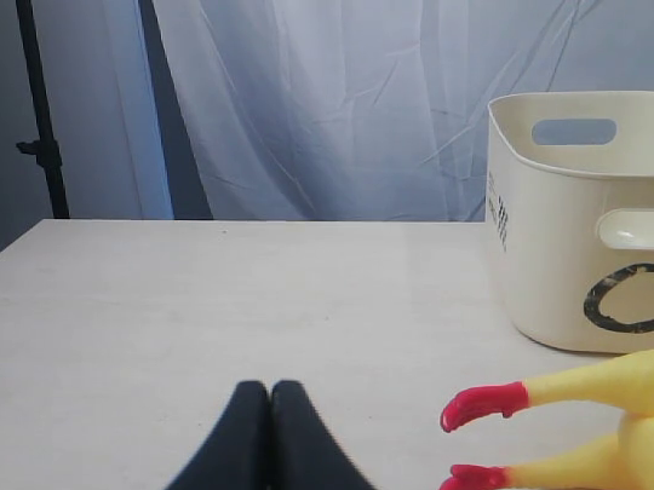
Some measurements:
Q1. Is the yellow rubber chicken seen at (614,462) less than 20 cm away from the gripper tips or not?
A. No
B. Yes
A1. A.

